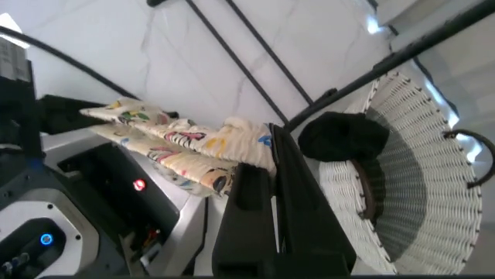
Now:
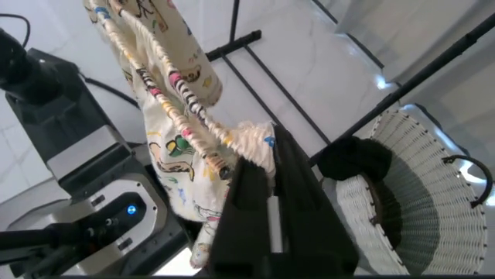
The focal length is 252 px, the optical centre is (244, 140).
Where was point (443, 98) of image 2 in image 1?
[440, 46]
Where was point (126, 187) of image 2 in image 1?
[31, 211]
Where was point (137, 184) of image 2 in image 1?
[48, 205]
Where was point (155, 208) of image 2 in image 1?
[78, 238]
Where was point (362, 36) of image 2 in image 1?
out of view
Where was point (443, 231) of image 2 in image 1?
[430, 208]
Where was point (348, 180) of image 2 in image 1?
[334, 164]
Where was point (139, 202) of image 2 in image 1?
[55, 230]
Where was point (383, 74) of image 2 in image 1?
[376, 15]
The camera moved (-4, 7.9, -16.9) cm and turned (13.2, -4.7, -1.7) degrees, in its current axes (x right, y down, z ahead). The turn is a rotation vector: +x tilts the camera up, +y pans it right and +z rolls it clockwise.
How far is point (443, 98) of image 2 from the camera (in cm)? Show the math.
Same point in image 1: (440, 46)
Lens distortion: small
Corrected for the turn = (440, 46) rotated by (-13.2, 4.7, 1.7) degrees = (465, 110)
Parallax in x = 465 - 443 = 22 px
Pixels from centre = 465 - 244 = 221 px
Depth = (focal length × move right - pixels from centre × move ahead) / parallax = (252 × (-4) - 221 × (-16.9)) / 22 = (-1008 - (-3734.9)) / 22 = 2726.9 / 22 = 124.0 cm
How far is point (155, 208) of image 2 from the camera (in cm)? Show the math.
Same point in image 1: (78, 238)
Lens distortion: small
Corrected for the turn = (78, 238) rotated by (-13.2, 4.7, 1.7) degrees = (85, 300)
Parallax in y = 300 - 208 = 92 px
Pixels from centre = 300 - 140 = 160 px
Depth = (focal length × move down - pixels from centre × move ahead) / parallax = (252 × 7.9 - 160 × (-16.9)) / 92 = (1990.8 - (-2704)) / 92 = 4694.8 / 92 = 51.0 cm
